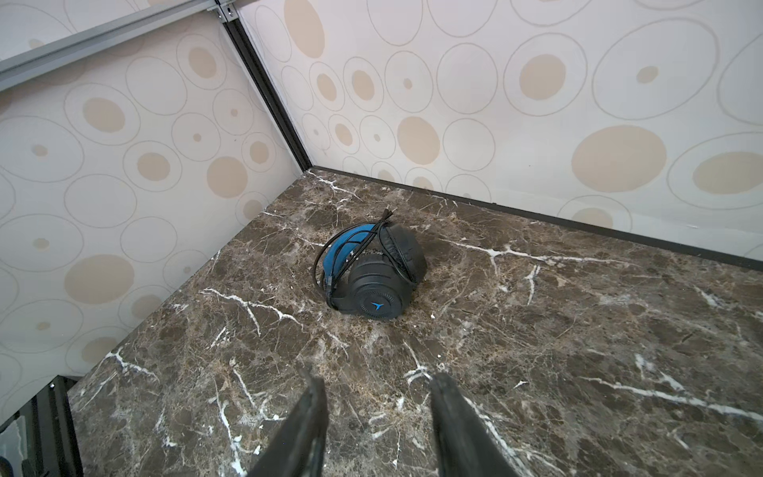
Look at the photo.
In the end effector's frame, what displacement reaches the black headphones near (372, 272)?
Left 0.3 in, down 4.9 in and forward 9.9 in
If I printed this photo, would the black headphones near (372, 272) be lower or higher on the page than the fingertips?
Higher
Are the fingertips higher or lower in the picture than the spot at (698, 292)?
Lower
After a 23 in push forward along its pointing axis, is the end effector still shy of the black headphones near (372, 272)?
Nope
